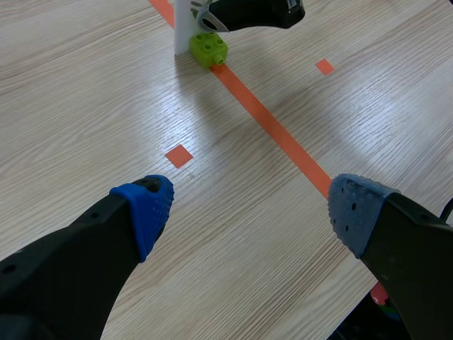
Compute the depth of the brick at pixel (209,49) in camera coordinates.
Approx. 305 millimetres

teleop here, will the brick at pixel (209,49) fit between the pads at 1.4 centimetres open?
No

